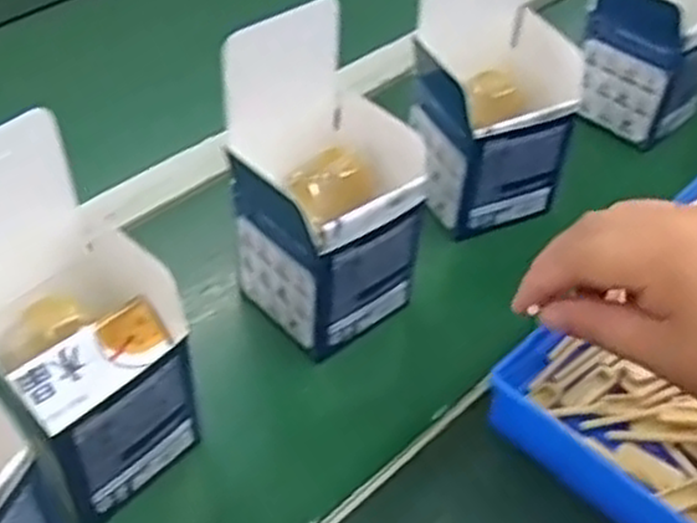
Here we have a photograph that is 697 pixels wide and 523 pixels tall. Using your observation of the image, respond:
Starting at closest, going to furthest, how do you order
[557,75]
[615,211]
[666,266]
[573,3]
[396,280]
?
[666,266], [615,211], [396,280], [557,75], [573,3]

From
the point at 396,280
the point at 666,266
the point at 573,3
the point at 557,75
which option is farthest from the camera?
the point at 573,3

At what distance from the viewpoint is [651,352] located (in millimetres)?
379

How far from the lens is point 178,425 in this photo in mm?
456

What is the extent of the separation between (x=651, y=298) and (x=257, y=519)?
29.1 cm

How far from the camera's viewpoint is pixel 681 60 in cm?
62.6

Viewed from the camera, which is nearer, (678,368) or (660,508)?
(678,368)

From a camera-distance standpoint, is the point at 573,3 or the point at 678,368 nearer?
the point at 678,368

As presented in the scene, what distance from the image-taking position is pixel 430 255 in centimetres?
61.2

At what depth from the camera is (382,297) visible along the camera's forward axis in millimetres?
537

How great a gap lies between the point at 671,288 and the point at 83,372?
27.0 centimetres

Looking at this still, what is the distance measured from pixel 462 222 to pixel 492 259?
0.186ft

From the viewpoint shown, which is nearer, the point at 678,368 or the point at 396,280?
the point at 678,368

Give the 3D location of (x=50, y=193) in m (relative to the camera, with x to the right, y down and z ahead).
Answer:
(-0.146, -0.033, 0.413)

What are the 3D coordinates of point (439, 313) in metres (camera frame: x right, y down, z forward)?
(0.064, 0.037, 0.615)

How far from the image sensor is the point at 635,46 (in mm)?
642

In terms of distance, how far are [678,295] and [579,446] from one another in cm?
11.5

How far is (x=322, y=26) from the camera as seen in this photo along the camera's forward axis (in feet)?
1.570

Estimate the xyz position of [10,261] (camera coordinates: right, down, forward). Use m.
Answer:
(-0.165, 0.000, 0.411)

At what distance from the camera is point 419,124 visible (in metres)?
0.593

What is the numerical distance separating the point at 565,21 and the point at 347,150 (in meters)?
0.268

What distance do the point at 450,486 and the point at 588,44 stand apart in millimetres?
383

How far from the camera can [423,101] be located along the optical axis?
0.590m
